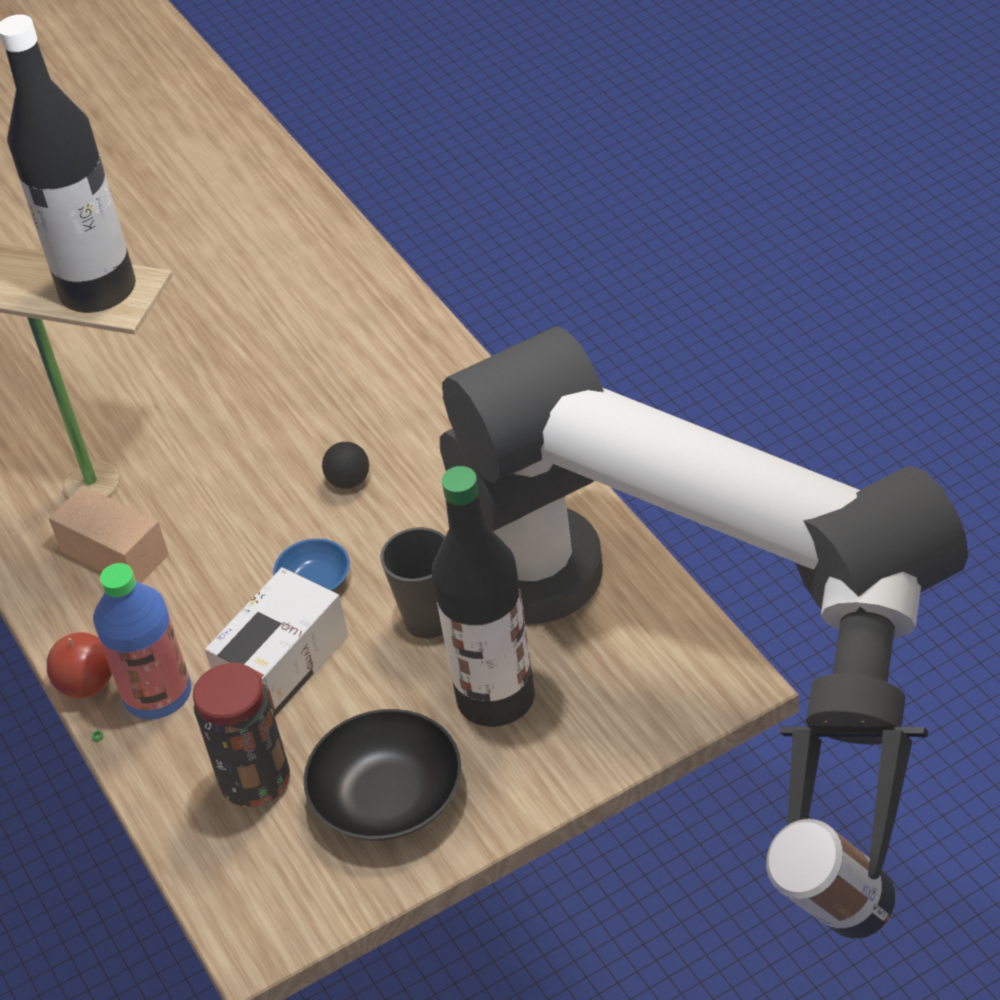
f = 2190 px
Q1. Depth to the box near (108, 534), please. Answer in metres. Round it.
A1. 2.2 m

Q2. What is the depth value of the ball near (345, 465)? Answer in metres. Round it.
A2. 2.3 m

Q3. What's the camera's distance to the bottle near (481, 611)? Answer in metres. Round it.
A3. 1.9 m

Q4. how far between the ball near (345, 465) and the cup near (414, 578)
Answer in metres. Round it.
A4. 0.2 m

